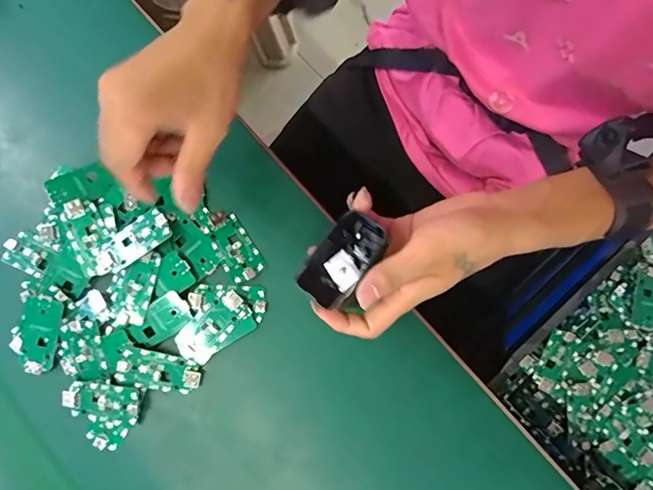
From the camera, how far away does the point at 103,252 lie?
366 millimetres

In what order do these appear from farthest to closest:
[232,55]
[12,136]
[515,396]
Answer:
1. [515,396]
2. [12,136]
3. [232,55]

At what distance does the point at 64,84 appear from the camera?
43.2cm

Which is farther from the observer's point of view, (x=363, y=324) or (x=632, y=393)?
(x=632, y=393)

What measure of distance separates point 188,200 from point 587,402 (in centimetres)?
42.3

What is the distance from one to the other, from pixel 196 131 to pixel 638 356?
1.524 feet

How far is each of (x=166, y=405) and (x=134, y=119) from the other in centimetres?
22.7

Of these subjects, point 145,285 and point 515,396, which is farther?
point 515,396

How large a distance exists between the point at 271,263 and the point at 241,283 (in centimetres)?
3.0

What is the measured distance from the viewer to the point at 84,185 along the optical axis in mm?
377

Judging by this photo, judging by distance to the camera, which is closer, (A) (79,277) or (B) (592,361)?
(A) (79,277)

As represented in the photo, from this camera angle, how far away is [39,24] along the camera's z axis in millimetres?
445

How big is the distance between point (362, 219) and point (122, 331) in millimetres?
212

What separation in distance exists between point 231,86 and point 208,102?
0.019m

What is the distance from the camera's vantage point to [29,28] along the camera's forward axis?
0.442m

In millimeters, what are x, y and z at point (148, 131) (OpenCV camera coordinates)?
(-111, -71, 275)

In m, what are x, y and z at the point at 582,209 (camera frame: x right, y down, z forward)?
(0.178, -0.025, 0.307)

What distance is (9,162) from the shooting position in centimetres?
40.8

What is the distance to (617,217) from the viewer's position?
0.313m

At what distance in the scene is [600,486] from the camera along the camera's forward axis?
42.3 centimetres

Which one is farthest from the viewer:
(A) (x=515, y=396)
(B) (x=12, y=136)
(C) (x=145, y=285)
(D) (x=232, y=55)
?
(A) (x=515, y=396)

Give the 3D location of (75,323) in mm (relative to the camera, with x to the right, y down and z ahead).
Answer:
(-201, 63, 354)

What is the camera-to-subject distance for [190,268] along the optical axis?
14.51 inches
